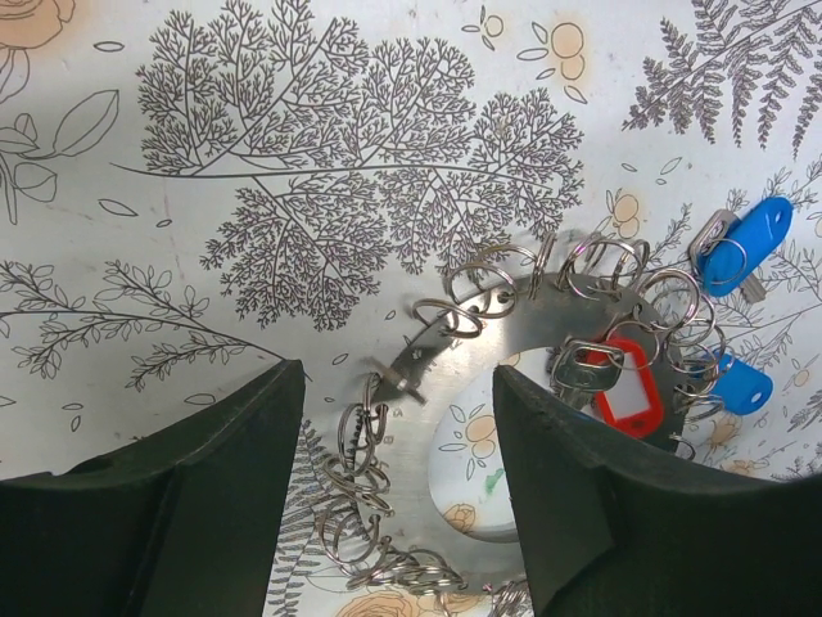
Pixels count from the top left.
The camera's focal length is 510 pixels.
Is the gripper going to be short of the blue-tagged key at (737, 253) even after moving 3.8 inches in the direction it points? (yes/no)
no
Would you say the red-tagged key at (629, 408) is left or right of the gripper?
right
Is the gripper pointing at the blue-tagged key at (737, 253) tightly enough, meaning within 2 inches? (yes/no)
no
